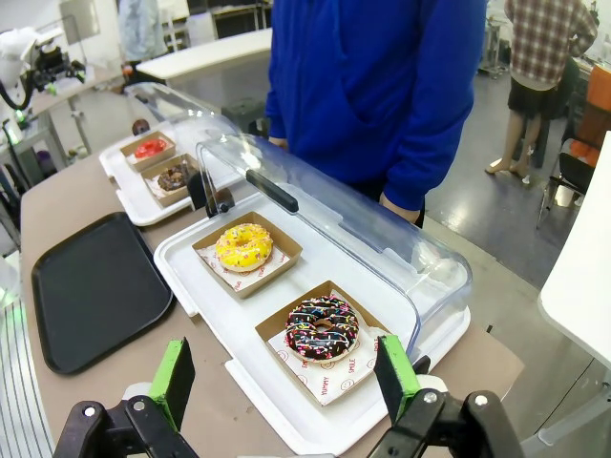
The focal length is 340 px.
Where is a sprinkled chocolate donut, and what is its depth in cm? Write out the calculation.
Location: (329, 343)
Opposite edges: (286, 328), (358, 328)
Apparent size = 358 - 286 = 72 px
Actual size ≈ 9.1 cm
Depth = focal length · actual size / apparent size = 340 · 9.1 / 72 = 43.0 cm
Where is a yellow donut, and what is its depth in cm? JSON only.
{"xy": [244, 245], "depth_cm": 55.3}
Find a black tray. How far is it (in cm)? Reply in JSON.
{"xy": [100, 290], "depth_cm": 54.0}
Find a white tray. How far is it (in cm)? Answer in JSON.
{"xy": [145, 212], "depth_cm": 68.3}
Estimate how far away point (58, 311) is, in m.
0.51
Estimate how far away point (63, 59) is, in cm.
184.6
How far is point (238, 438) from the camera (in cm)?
36.1
